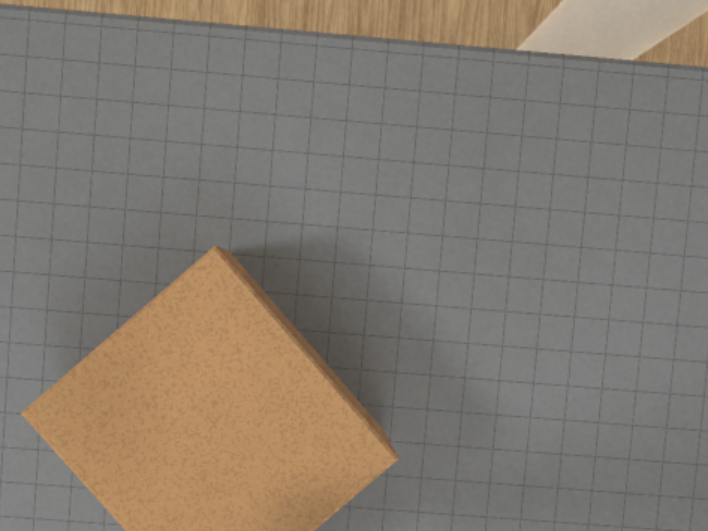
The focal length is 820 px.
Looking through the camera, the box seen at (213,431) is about twenty centimetres away.
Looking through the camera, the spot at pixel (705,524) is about twenty-four centimetres away.
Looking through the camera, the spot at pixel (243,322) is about twenty centimetres away.
